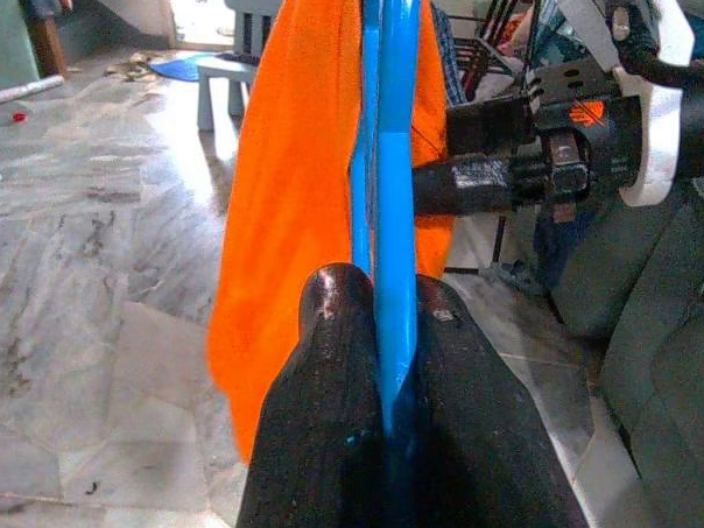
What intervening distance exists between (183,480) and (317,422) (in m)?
0.899

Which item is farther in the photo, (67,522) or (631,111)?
(67,522)

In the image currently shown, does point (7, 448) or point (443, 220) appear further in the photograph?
point (7, 448)

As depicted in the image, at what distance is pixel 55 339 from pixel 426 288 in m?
1.166

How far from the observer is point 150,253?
1.288 meters

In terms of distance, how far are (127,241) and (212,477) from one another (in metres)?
0.758

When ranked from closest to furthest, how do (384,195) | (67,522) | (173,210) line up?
(384,195) < (67,522) < (173,210)

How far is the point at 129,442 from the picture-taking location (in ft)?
2.843

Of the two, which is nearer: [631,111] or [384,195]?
[384,195]

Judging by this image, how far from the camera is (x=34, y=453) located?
2.733ft

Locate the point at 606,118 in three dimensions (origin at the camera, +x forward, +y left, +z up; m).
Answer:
(0.185, -0.100, 0.057)

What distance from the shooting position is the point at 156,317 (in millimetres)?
1105

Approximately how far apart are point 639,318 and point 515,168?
2.805 ft

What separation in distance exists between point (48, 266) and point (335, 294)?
4.505 feet

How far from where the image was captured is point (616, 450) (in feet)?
3.166

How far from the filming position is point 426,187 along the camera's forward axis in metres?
0.184

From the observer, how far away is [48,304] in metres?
1.104

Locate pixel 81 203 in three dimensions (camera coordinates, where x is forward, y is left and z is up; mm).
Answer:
(1447, 838, 187)

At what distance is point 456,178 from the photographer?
186 millimetres

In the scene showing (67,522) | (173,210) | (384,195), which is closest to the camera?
(384,195)

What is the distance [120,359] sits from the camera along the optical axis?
1.003 meters

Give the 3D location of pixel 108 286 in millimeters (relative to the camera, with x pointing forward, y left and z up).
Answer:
(1172, 608, -56)

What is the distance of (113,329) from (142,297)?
11.1 centimetres
